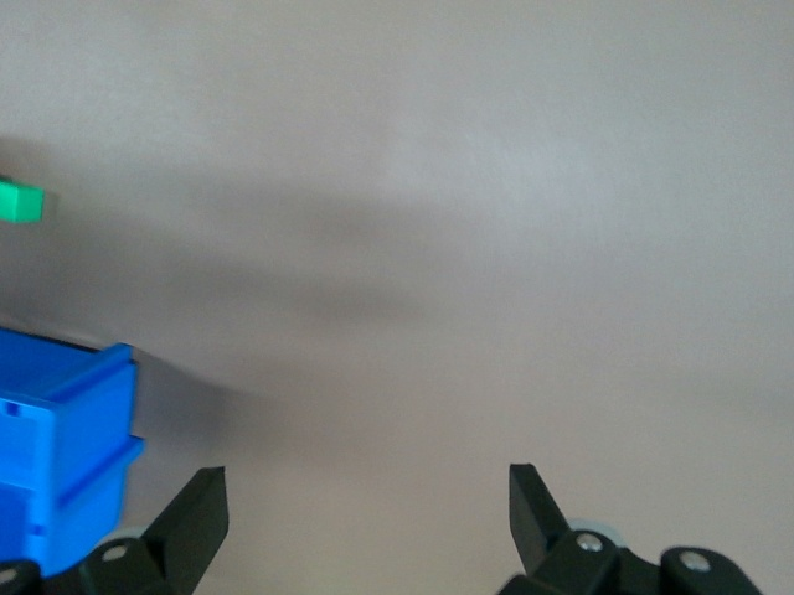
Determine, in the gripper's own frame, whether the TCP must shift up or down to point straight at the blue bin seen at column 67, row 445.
It's down in the gripper's frame.
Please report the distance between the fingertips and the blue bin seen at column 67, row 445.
I estimate 16.8 inches.
